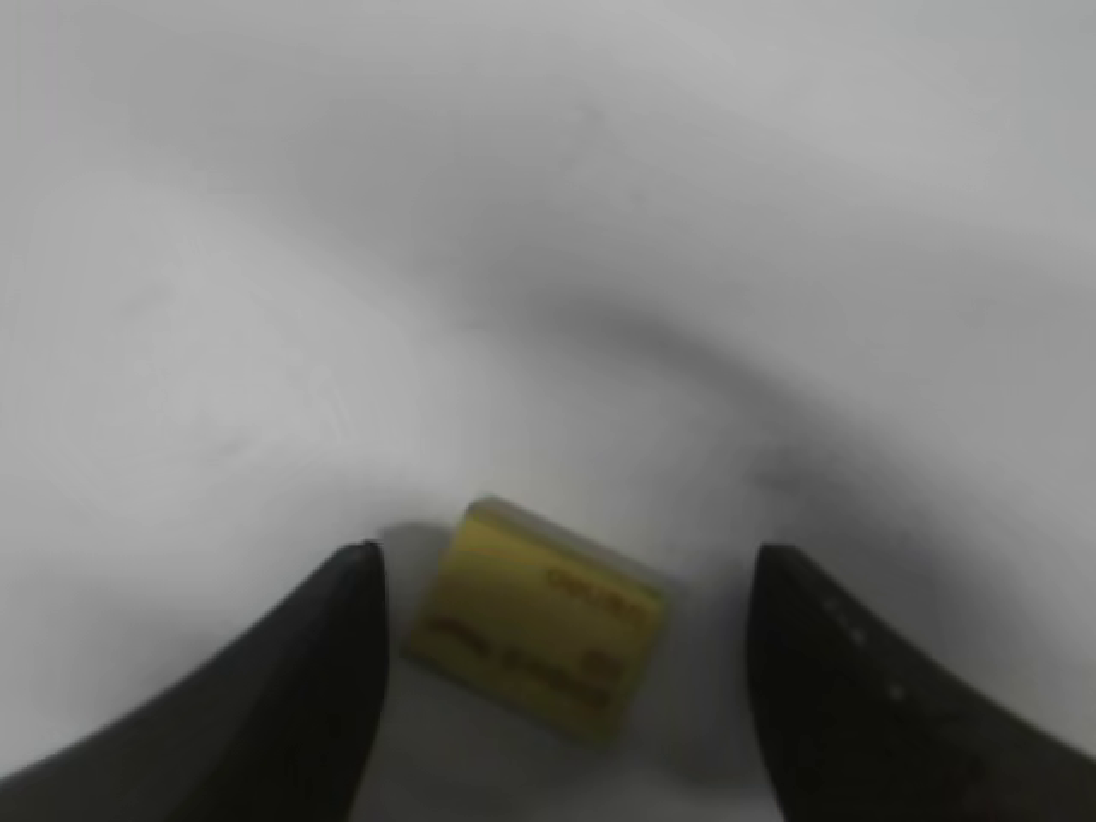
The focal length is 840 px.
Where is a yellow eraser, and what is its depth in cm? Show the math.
Pixel: (531, 620)
Endpoints: (441, 573), (644, 668)
Apparent size = sqrt((644 - 441)**2 + (668 - 573)**2) = 224 px
Real size ~ 3.2 cm
Depth = focal length * real size / apparent size = 840 * 3.2 / 224 = 12.0 cm
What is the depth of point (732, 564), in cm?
13.0
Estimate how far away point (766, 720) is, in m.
0.110
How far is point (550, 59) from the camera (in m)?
0.133
